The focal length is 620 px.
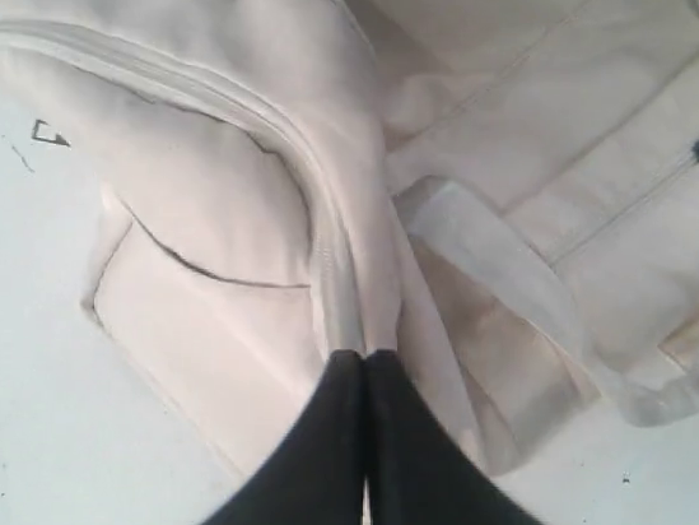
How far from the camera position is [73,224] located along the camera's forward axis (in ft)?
1.434

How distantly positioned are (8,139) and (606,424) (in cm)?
44.9

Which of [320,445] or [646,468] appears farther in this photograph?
[646,468]

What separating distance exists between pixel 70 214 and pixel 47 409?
13.1 cm

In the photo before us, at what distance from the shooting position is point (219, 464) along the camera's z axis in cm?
37.2

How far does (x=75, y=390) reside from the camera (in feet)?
1.310

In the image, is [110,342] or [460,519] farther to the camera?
[110,342]

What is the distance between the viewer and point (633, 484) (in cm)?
34.9

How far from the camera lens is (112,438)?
38.8 centimetres

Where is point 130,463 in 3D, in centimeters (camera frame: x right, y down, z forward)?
(-12.9, 11.8, 38.2)

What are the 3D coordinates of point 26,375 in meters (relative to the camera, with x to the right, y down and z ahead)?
(-0.204, 0.071, 0.405)

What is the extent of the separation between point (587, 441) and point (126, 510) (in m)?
0.265

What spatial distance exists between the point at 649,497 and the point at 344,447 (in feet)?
1.062

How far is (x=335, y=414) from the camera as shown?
0.304 ft

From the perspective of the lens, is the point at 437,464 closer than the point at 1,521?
Yes

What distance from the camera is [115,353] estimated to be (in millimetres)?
404

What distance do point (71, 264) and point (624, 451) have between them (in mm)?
361

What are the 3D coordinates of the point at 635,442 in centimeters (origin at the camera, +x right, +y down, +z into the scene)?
(15.9, 10.0, 35.6)

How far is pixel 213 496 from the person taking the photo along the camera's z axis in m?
0.373

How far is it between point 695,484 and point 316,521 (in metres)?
0.349

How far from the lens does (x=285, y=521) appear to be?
68 mm
